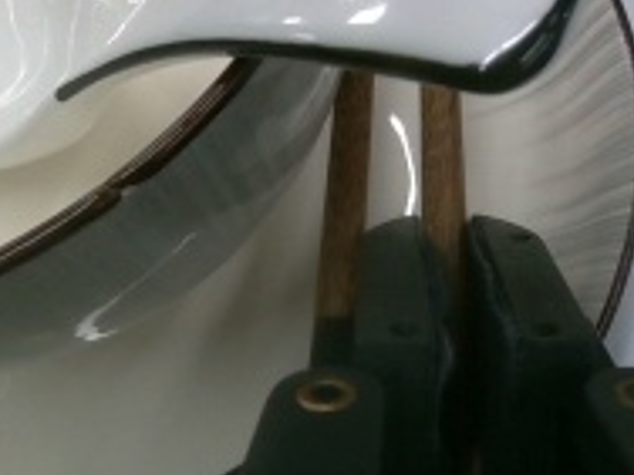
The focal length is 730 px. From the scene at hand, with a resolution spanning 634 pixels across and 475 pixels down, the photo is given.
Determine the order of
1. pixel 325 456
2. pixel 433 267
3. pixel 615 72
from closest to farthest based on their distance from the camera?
1. pixel 325 456
2. pixel 433 267
3. pixel 615 72

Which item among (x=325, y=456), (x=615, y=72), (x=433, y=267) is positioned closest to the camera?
(x=325, y=456)

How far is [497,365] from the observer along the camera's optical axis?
0.077m

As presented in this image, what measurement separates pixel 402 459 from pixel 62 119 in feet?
0.269

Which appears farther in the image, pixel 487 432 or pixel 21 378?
pixel 21 378

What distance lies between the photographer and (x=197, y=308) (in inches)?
5.39

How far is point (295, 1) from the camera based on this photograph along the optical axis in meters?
0.063

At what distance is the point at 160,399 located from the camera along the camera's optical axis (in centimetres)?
13.1

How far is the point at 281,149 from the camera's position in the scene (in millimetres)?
91

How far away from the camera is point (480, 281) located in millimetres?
87

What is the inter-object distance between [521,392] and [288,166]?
4.4 cm

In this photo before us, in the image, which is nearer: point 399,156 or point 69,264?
point 69,264

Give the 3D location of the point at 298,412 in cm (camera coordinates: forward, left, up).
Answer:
(6.7, 0.2, -1.6)

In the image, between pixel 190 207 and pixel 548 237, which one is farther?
pixel 548 237

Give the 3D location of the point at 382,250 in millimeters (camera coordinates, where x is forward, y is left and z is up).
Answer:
(92, -8, -2)

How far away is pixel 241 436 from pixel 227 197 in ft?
0.184

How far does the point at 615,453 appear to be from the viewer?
0.061 metres

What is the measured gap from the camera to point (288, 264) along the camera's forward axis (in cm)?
13.7

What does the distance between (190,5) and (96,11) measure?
6.6 centimetres

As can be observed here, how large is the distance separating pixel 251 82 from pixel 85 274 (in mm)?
26

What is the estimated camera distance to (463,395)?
87 mm

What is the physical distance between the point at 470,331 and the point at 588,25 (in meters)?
0.067

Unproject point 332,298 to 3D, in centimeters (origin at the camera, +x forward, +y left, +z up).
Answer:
(8.9, -0.2, -0.7)
